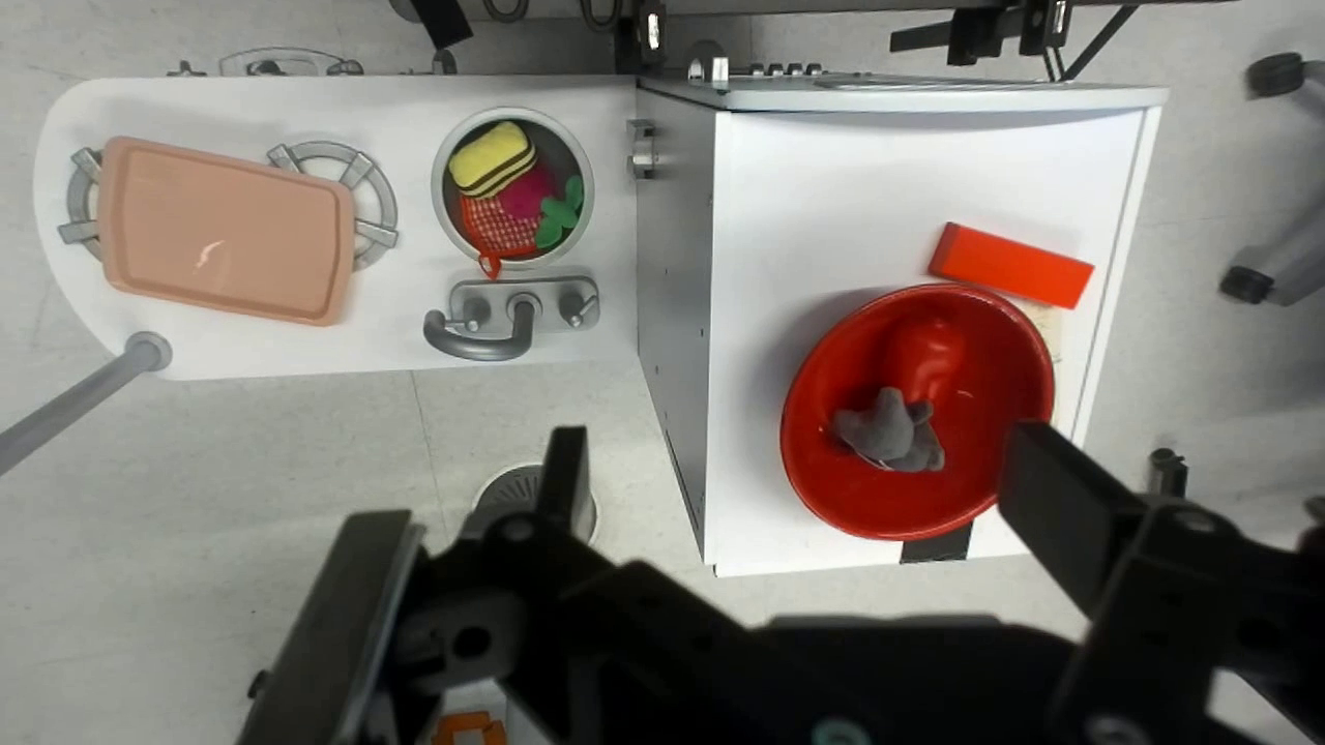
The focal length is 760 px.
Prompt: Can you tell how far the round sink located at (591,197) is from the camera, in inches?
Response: Estimated at 31.4 in.

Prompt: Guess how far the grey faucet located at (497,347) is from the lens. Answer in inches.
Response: 27.3 in.

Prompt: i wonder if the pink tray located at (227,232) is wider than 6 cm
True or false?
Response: true

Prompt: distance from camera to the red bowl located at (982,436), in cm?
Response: Depth: 46.9 cm.

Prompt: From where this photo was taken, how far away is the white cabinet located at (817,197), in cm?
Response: Maybe 43.0 cm.

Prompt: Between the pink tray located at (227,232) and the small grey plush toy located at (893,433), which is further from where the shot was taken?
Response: The pink tray.

